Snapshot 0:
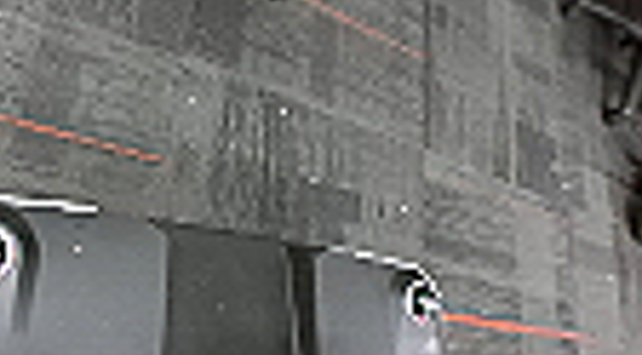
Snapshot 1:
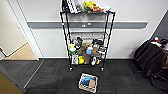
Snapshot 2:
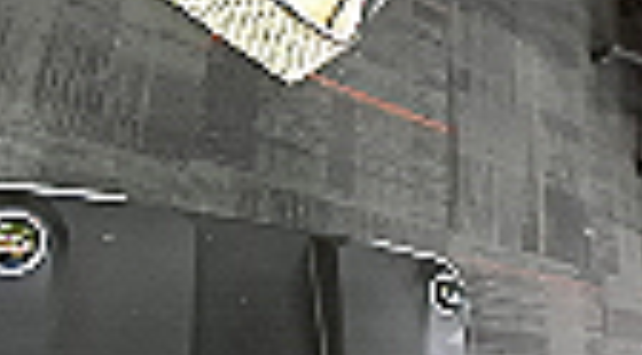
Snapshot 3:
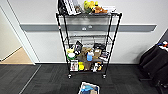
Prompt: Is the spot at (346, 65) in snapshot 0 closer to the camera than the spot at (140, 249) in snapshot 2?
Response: No

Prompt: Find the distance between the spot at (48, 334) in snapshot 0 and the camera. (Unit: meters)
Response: Around 0.420m

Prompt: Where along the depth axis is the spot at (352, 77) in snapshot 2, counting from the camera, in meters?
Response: Around 1.115m

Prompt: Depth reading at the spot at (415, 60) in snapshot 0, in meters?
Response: Around 1.313m

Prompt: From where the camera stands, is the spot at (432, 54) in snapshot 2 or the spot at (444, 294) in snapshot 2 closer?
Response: The spot at (444, 294) in snapshot 2

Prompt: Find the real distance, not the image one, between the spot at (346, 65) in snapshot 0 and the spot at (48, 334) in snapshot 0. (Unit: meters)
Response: Around 0.882m

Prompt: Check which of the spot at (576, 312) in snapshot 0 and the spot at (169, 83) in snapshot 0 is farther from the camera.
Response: The spot at (576, 312) in snapshot 0

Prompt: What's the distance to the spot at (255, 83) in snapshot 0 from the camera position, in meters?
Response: Around 0.989m

